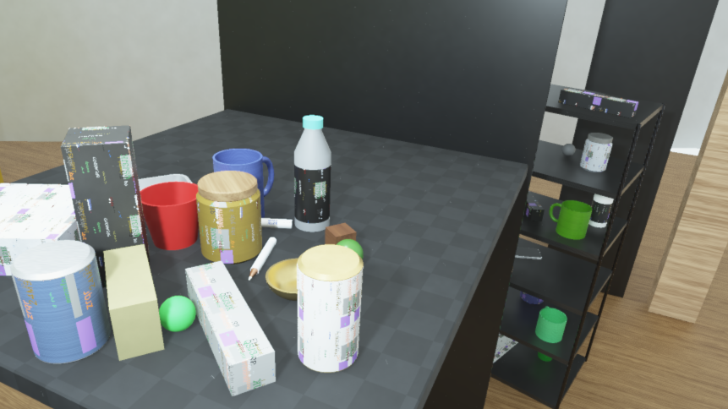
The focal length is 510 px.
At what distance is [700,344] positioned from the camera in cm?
205.6

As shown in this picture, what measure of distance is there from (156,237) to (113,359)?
23.0 centimetres

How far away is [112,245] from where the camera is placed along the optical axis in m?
0.636

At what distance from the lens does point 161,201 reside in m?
0.776

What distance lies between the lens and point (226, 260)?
709mm

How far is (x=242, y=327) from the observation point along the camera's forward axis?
21.10 inches

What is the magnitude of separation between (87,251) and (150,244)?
0.234 m

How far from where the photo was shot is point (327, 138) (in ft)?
4.126

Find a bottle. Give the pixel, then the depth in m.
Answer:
[312,177], 0.779 m

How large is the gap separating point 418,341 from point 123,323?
318 millimetres

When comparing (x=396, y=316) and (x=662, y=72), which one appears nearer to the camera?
(x=396, y=316)

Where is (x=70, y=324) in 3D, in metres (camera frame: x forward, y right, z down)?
(0.513, -0.293, 0.120)

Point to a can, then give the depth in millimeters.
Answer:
[62, 300], 499 millimeters

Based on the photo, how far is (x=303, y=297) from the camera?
1.661 feet

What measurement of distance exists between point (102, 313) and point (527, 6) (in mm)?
941

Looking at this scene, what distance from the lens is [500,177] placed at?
3.526 feet

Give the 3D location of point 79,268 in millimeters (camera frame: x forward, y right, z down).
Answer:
(503, -279, 63)

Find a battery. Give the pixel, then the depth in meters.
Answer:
[276,223], 0.816 meters

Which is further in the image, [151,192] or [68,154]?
[151,192]

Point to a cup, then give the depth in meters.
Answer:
(174, 219), 0.718 meters

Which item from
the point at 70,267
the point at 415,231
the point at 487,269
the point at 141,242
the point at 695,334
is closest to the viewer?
the point at 70,267
